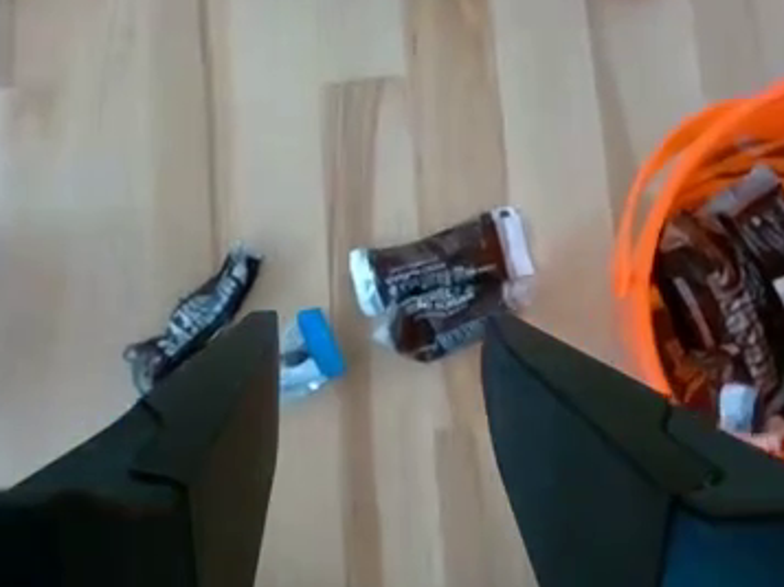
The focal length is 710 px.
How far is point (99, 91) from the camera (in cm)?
37.0
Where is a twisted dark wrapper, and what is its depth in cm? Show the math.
Position in the image: (196, 317)
Endpoints: (132, 378), (260, 258)
Apparent size = sqrt((260 - 132)^2 + (378 - 258)^2) = 175 px
True size ≈ 8.1 cm
Distance from the camera = focal length * true size / apparent size = 710 * 8.1 / 175 = 32.9 cm
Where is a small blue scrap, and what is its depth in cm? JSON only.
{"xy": [312, 352], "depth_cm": 31.4}
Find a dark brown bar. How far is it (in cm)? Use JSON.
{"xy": [442, 271], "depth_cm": 31.8}
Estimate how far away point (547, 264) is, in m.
0.323
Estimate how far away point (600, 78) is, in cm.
33.1
